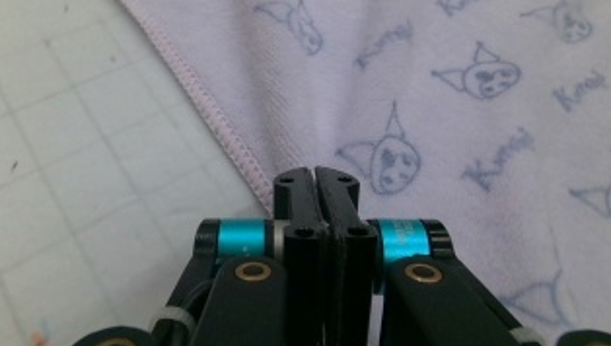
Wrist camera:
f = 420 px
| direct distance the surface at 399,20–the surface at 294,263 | 127 millimetres |
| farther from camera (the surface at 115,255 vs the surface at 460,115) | the surface at 460,115 |
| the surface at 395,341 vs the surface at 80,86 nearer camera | the surface at 395,341 |
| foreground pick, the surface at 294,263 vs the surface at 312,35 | the surface at 294,263 |
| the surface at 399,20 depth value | 171 millimetres |
